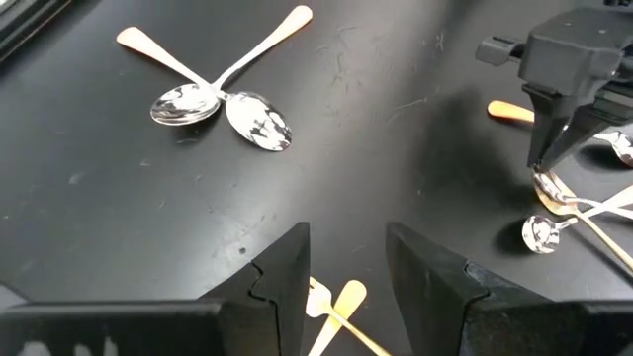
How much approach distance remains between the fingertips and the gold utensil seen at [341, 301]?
Approximately 112 mm.

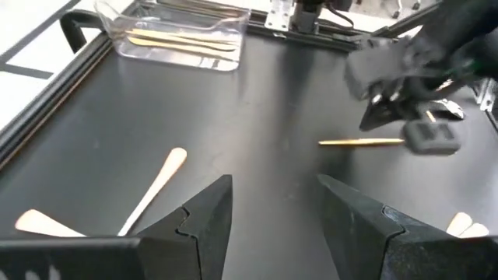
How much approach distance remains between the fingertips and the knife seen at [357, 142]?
Approximately 275 mm.

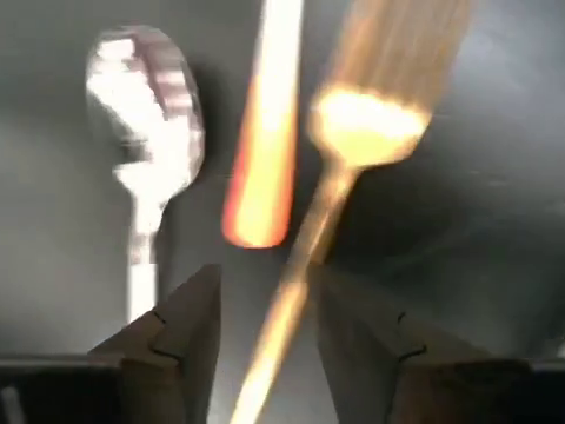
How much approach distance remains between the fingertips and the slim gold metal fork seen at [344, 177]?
Approximately 13 mm.

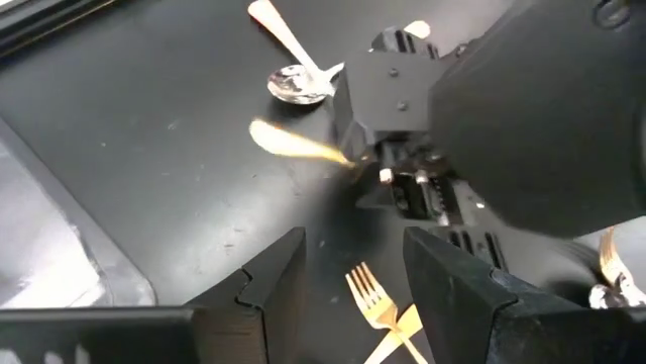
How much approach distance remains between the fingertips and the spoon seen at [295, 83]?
Approximately 189 mm.

